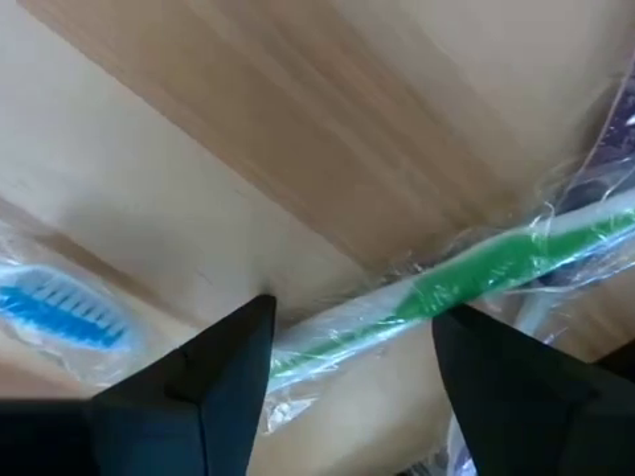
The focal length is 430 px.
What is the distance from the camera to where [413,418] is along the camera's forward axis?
0.127m

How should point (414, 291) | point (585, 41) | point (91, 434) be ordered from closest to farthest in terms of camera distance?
point (91, 434), point (585, 41), point (414, 291)

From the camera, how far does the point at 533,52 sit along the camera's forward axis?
74 mm

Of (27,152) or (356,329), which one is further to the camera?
(356,329)

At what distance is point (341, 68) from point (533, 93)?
3.5cm

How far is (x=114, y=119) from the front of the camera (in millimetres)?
76

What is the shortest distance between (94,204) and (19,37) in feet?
0.101

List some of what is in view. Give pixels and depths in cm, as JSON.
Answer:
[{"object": "green toothbrush", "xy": [486, 270], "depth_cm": 9.4}, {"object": "table", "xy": [285, 146], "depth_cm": 8.1}]

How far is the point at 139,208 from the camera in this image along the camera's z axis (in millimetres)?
86

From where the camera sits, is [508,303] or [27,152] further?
[508,303]

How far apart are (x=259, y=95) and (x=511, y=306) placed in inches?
3.03

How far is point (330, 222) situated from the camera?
90 millimetres

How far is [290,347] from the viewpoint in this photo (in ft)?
0.348

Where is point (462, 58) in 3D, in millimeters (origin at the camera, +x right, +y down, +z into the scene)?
(25, -31, 74)

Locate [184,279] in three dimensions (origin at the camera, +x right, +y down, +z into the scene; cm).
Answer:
(-3.0, 0.9, 9.6)

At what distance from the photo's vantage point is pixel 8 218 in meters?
0.086

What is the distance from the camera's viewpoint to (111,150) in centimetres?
7.9

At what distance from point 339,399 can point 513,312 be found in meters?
0.053
